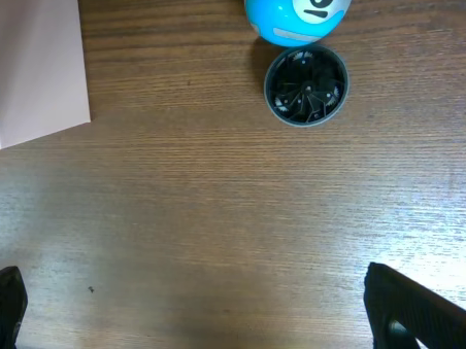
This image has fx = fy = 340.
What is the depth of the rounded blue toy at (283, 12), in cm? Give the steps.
Actual size ~ 5.4 cm
Edge pixels: (246, 12), (345, 12)
Apparent size = 345 - 246 = 99 px
Distance = focal length * actual size / apparent size = 340 * 5.4 / 99 = 18.5 cm
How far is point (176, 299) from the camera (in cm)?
31.3
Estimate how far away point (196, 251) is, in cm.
29.4
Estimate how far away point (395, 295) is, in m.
0.08
